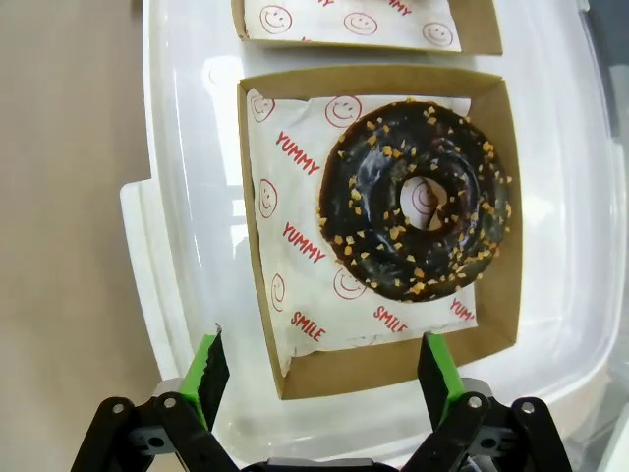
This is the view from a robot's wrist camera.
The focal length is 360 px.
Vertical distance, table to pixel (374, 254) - 0.04 meters
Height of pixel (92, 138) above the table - 0.00 meters
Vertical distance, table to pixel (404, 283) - 0.04 meters
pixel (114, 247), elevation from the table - 0.00 meters
